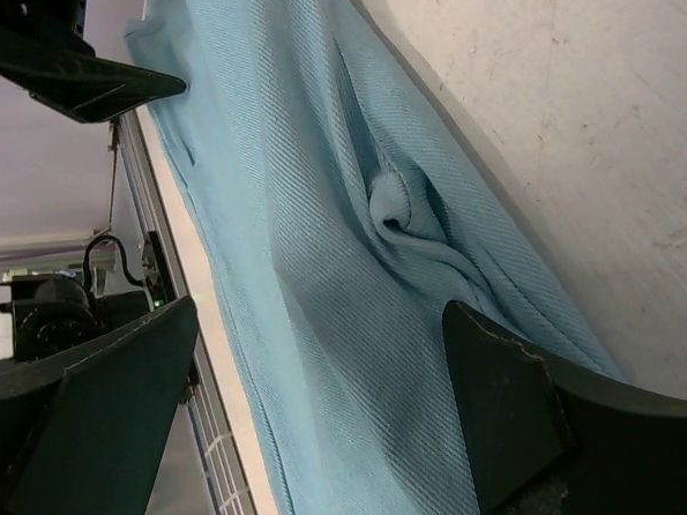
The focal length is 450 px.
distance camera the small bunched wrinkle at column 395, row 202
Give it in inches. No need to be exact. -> The small bunched wrinkle at column 395, row 202 sits about 6 inches away.
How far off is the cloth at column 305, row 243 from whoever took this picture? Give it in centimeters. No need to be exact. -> 16 centimeters, roughly.
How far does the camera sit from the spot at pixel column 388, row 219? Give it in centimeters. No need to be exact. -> Approximately 16 centimeters.
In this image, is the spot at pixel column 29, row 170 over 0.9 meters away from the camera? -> no
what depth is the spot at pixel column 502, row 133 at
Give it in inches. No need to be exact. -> About 5 inches from the camera.
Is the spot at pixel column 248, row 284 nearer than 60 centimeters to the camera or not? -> yes
